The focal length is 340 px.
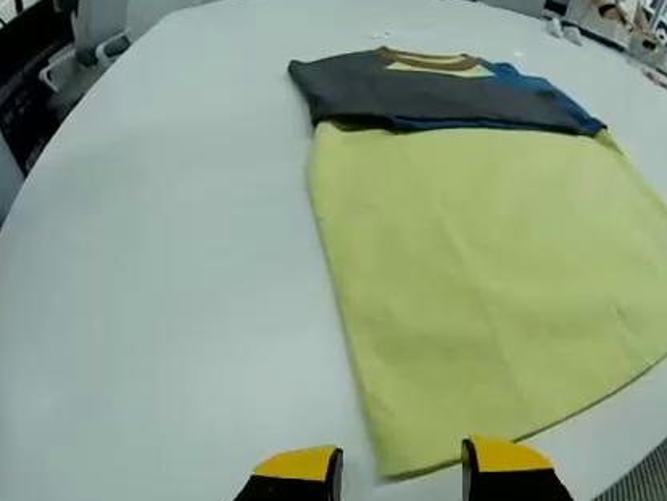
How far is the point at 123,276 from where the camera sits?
182 mm

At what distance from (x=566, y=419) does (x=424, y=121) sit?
0.247 metres

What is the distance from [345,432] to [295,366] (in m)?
0.038

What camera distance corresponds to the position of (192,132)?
275mm

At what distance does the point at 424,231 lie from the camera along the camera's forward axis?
19.7 centimetres

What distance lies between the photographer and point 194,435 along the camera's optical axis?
0.128 m

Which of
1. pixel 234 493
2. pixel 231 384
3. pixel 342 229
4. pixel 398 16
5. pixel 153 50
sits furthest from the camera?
pixel 398 16

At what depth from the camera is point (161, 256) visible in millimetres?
190

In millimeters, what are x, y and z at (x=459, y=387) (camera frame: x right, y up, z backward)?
(57, -62, -139)

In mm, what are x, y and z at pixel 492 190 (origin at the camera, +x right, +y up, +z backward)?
(111, 45, -223)

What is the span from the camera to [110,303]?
0.171m

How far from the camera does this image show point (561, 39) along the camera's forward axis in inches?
28.29

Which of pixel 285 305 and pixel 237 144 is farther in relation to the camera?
pixel 237 144

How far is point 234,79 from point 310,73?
0.090 meters

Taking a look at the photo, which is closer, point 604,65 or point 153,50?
point 153,50

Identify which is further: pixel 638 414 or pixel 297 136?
pixel 297 136

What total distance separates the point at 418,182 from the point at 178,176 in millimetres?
175

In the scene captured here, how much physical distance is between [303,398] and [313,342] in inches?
1.08

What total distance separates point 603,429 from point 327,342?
15.3 cm

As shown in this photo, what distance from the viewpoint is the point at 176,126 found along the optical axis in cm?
28.5

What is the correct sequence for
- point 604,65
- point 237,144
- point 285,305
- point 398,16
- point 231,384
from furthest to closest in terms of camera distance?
1. point 604,65
2. point 398,16
3. point 237,144
4. point 285,305
5. point 231,384

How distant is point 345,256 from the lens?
186 mm

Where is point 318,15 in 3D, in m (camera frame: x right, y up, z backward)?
(-0.051, 0.455, -0.548)
